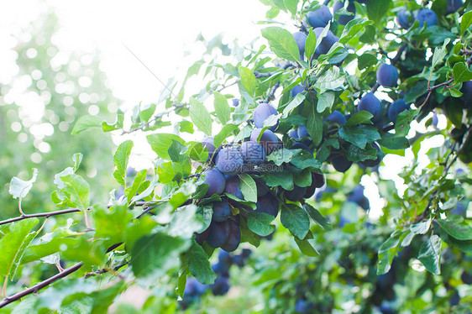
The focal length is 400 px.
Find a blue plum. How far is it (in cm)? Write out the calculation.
Position in the image: (232, 237)
Edge pixels: (229, 251), (234, 222)
Apparent size = √((234 - 229)² + (251 - 222)²) = 29 px
Physical size ≈ 3.8 cm
Distance from the camera = focal length × physical size / apparent size = 400 × 3.8 / 29 = 52.4 cm
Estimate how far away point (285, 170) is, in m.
0.51
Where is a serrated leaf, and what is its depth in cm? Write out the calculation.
Position in the image: (156, 253)
Edge pixels: (131, 264), (188, 241)
Apparent size = √((188 - 131)² + (264 - 241)²) = 61 px
Physical size ≈ 5.6 cm
Distance from the camera = focal length × physical size / apparent size = 400 × 5.6 / 61 = 36.7 cm
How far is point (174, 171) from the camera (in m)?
0.47
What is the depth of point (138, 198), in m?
0.46
